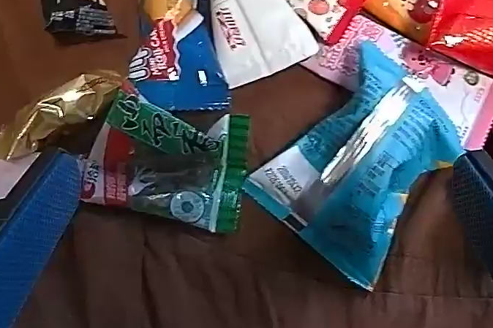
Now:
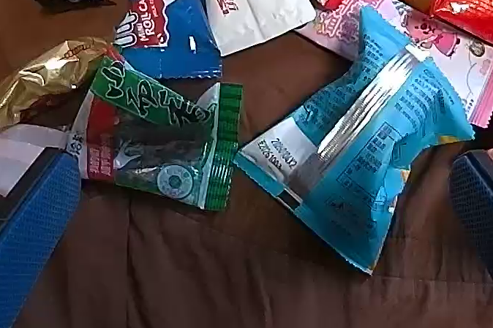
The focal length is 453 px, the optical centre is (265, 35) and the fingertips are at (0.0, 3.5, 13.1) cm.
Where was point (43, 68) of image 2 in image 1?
[60, 100]
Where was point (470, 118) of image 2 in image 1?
[465, 144]
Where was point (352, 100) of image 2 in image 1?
[352, 130]
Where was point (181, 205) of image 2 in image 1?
[194, 229]
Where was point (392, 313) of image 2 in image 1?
[392, 326]
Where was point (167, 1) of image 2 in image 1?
[177, 37]
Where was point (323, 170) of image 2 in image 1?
[326, 195]
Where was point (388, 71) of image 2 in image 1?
[386, 103]
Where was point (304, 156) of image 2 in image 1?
[309, 182]
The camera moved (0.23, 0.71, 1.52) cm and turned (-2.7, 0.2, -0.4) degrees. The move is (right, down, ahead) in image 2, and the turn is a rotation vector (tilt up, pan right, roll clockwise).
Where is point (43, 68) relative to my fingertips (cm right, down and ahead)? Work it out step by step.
In image 1: (60, 100)
Lens distortion: too large to triangulate
Estimated depth ≈ 22.4 cm
Right of the camera ≈ -12.0 cm
Down from the camera ≈ 1.8 cm
Offset = (right, down, depth) - fingertips = (-12.0, 1.8, 22.4) - (0.0, 3.5, 13.1) = (-12.0, -1.7, 9.3) cm
Would the fingertips close on that exact spot? no
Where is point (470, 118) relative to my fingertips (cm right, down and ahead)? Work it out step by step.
In image 1: (465, 144)
Lens distortion: too large to triangulate
Estimated depth ≈ 22.0 cm
Right of the camera ≈ 10.9 cm
Down from the camera ≈ 4.4 cm
Offset = (right, down, depth) - fingertips = (10.9, 4.4, 22.0) - (0.0, 3.5, 13.1) = (10.9, 0.9, 8.9) cm
Would the fingertips close on that exact spot? no
